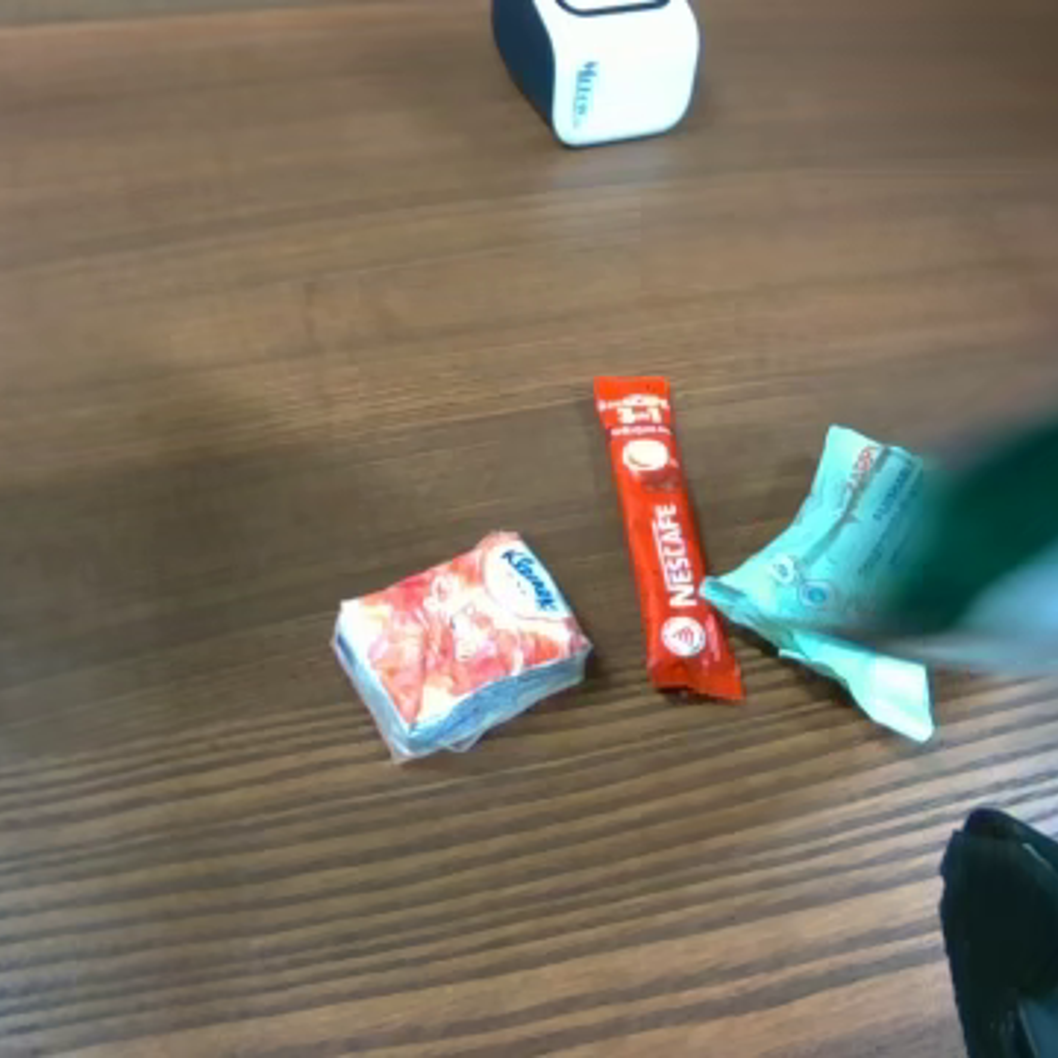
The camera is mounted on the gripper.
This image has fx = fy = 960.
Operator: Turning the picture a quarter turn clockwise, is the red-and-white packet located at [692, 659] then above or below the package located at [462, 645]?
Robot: Below.
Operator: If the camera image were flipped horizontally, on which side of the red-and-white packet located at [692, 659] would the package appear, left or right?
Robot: Right.
